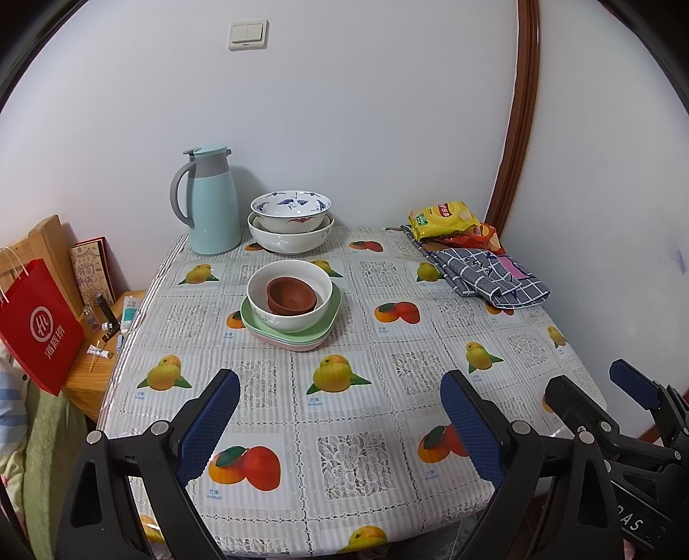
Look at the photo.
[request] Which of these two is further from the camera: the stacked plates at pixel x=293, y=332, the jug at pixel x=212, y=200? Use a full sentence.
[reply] Comparing the jug at pixel x=212, y=200 and the stacked plates at pixel x=293, y=332, the more distant object is the jug.
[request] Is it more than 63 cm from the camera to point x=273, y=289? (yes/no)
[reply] no
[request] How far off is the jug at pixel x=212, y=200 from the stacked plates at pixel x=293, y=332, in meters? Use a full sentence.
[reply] The estimated distance from the jug at pixel x=212, y=200 to the stacked plates at pixel x=293, y=332 is 0.339 m.
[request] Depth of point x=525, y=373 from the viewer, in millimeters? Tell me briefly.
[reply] The distance from the camera to point x=525, y=373 is 366 mm.
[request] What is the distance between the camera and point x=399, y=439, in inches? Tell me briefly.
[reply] Point x=399, y=439 sits 11.1 in from the camera.
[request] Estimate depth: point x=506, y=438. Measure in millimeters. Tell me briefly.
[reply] In camera coordinates, point x=506, y=438 has a depth of 64 mm.
